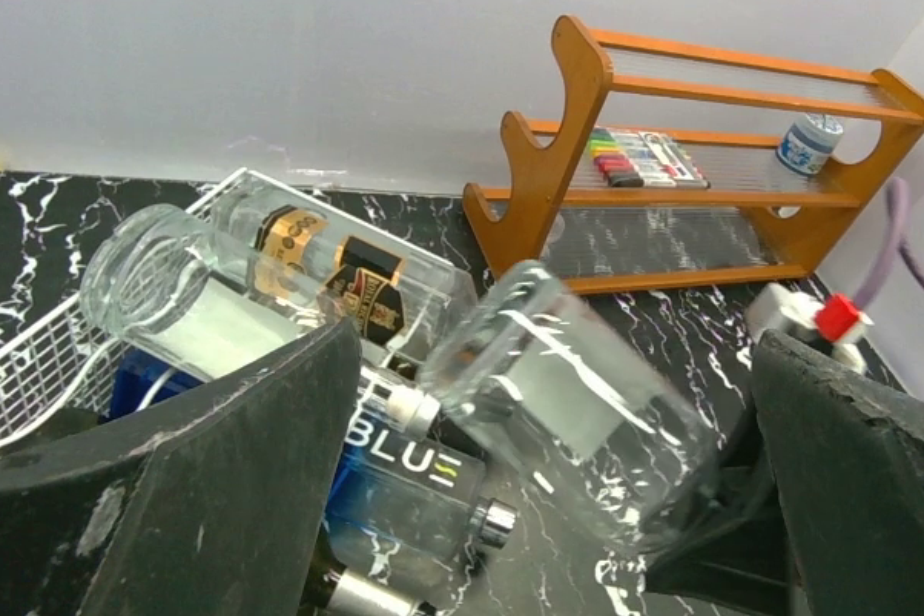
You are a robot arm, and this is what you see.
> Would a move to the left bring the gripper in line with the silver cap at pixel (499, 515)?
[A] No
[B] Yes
B
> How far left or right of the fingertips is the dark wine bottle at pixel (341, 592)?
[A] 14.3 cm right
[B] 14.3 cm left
B
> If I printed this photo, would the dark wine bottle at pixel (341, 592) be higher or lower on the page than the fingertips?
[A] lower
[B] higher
A
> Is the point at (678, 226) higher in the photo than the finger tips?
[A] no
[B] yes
B
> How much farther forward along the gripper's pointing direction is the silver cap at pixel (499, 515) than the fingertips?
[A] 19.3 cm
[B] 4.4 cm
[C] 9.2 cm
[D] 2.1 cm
C
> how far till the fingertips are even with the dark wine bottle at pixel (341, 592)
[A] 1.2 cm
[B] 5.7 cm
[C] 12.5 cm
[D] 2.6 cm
D
